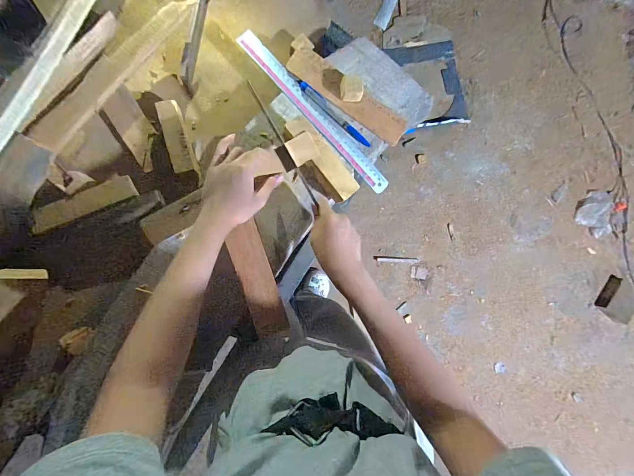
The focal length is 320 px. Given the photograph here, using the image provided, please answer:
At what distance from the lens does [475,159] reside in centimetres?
137.8

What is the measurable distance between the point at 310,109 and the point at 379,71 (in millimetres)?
132

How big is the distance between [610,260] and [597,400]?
660 mm

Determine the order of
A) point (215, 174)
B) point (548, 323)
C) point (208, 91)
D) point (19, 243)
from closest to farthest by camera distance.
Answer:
point (215, 174)
point (19, 243)
point (208, 91)
point (548, 323)

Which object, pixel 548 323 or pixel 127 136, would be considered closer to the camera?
pixel 127 136

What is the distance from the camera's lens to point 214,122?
53.4 centimetres

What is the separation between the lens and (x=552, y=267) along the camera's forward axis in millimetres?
1448

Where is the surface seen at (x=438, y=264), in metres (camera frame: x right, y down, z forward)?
(0.511, 0.110, 1.336)

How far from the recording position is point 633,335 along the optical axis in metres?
1.502

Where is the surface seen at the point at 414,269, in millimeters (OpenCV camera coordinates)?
(404, 131, 1314)

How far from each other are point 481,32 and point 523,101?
36.1 cm

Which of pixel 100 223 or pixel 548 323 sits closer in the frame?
pixel 100 223

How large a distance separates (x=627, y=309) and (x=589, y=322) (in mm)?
203

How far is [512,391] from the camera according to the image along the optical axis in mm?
1394

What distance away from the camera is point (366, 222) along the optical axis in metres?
1.290

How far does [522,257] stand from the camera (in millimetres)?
1423

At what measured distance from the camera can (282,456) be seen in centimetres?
26.0

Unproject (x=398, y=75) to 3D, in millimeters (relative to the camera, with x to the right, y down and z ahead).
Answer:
(135, -270, 526)

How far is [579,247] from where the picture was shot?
1464 mm

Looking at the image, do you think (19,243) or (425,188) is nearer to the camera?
(19,243)

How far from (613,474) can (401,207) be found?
1.627 metres

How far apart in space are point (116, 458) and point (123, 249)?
1.173ft

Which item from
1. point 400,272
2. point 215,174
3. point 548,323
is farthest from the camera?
point 548,323
